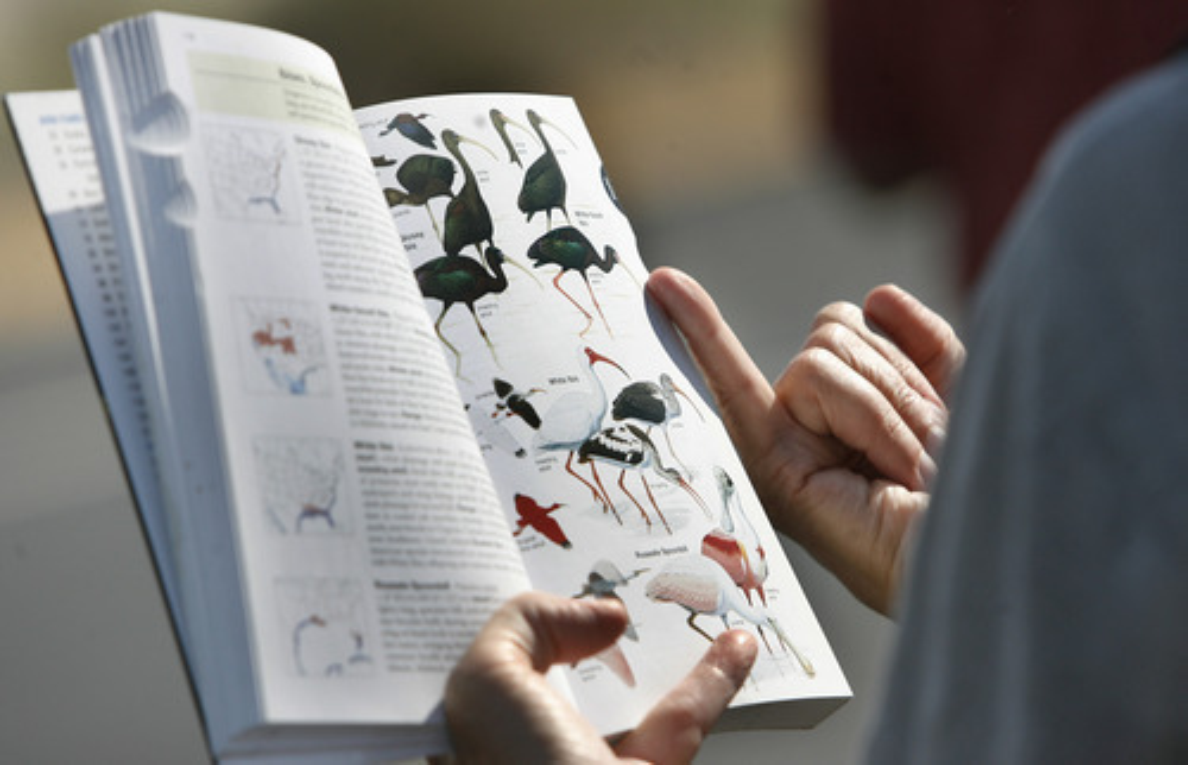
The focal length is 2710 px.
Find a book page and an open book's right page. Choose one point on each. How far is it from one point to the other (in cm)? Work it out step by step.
Book page: pixel (312, 381), depth ≈ 70.9 cm
Open book's right page: pixel (590, 400), depth ≈ 79.7 cm
Offset in the image plane ≈ 7.3 cm
Depth offset = 79.7 − 70.9 = 8.8 cm
Distance = √(offset in the image plane² + depth offset²) = √(7.3² + 8.8²) = 11.4 cm
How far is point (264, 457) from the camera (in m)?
0.691
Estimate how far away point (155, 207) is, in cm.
70.9
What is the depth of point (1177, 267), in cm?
48.3
